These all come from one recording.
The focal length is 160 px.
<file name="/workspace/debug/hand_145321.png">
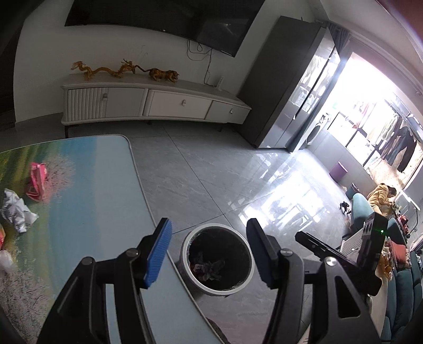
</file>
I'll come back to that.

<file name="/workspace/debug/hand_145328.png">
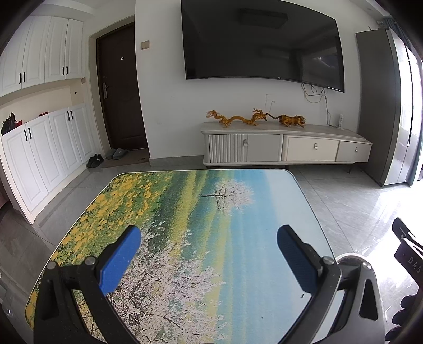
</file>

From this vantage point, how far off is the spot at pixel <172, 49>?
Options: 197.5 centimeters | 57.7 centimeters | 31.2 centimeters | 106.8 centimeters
106.8 centimeters
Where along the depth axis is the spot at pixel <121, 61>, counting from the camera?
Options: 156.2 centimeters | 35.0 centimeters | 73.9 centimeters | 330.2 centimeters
156.2 centimeters
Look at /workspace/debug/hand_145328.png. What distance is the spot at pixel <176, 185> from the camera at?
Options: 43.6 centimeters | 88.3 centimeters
43.6 centimeters
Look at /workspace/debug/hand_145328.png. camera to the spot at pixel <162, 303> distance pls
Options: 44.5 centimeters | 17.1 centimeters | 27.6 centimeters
17.1 centimeters
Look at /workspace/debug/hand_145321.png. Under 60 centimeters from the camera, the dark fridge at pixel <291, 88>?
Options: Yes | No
No
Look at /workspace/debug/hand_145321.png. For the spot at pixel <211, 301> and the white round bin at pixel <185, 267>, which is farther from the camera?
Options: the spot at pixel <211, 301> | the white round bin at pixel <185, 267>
the spot at pixel <211, 301>
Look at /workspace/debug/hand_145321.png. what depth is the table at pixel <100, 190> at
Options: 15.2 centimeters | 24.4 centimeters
24.4 centimeters
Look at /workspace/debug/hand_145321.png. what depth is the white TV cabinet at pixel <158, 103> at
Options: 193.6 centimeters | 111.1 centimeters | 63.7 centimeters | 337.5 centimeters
111.1 centimeters
